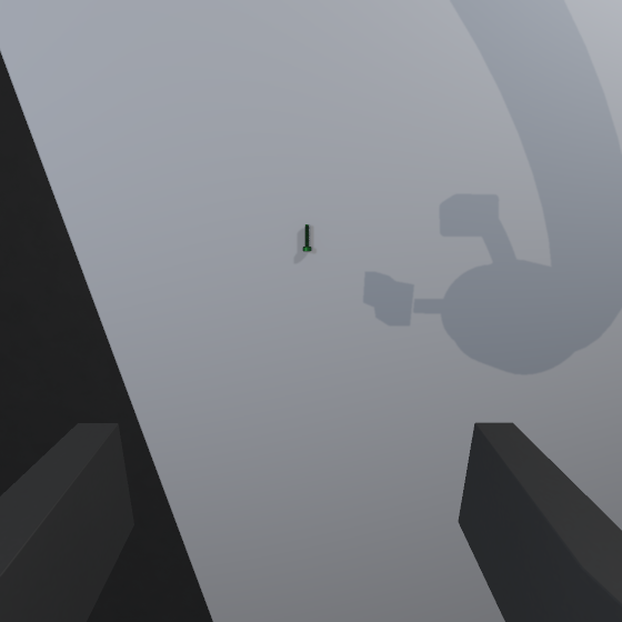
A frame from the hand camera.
**Please identify which of pixel 202,544 and pixel 445,364 is nearest the camera. Use a full sentence.**
Looking at pixel 202,544 and pixel 445,364, what sits nearer the lens is pixel 445,364.

**Which sits in front relative to the camera, pixel 352,438 or the bolt @ 307,239? Use a full sentence.**
Between pixel 352,438 and the bolt @ 307,239, the one that comes first in depth is the bolt @ 307,239.

**camera to pixel 34,380 distance pls
Use a full sentence.**
The depth of pixel 34,380 is 44.6 inches.

**Which is nearer to us in this shot, pixel 134,354 or pixel 259,159? Use a full sentence.**
Comparing how far pixel 134,354 and pixel 259,159 are from the camera, the nearer is pixel 259,159.

**distance from camera to pixel 591,263? Use a full sentence.**
The camera is separated from pixel 591,263 by 13.4 inches.

**Now find how far the bolt @ 307,239 is from pixel 134,354. Tell me briefly.**
Straight-line distance, pixel 134,354 to the bolt @ 307,239: 7.6 inches.

